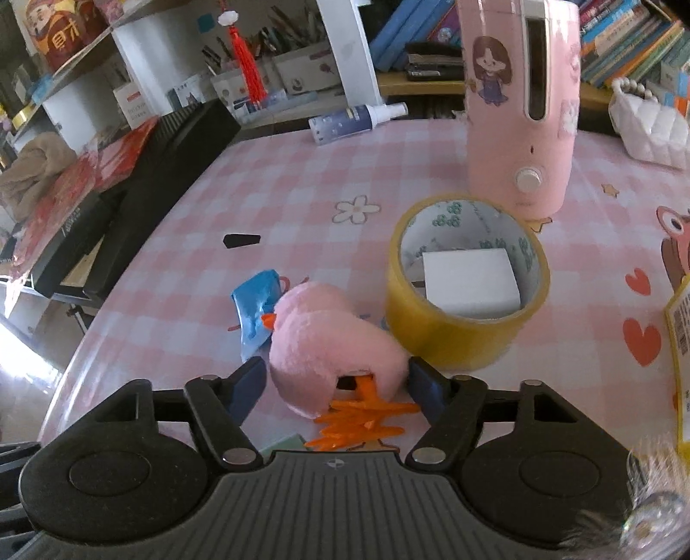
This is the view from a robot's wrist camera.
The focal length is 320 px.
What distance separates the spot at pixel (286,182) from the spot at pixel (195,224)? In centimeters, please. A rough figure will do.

11 centimetres.

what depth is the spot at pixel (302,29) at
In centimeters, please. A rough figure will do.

44 centimetres.

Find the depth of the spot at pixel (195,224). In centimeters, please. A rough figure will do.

32 centimetres.

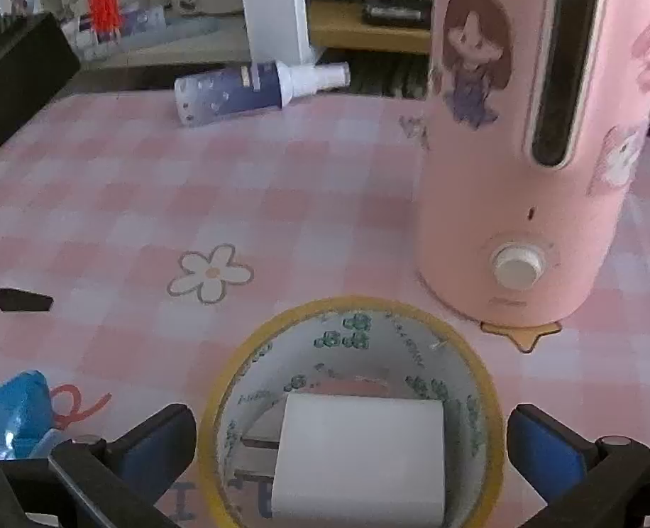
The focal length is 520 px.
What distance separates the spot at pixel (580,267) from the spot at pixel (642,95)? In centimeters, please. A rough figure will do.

7 centimetres.

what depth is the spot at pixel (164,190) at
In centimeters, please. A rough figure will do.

30 centimetres.

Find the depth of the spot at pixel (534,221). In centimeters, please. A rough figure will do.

17 centimetres.

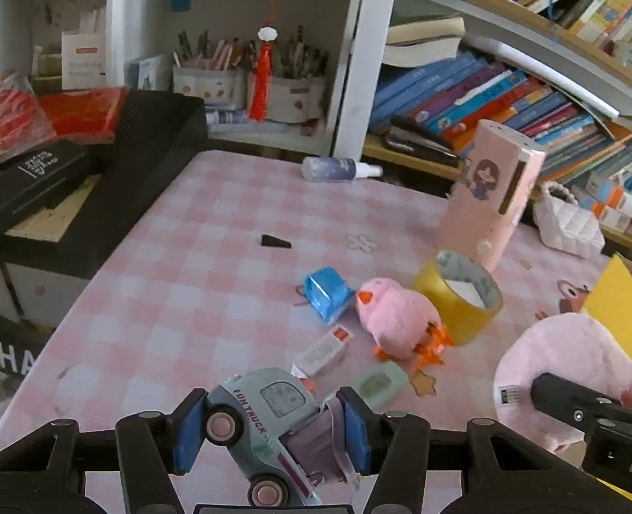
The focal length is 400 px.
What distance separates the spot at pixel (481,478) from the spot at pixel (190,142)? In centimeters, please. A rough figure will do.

56 centimetres.

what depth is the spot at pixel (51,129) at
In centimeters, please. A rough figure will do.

43 centimetres.

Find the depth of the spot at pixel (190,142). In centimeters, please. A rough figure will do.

54 centimetres.

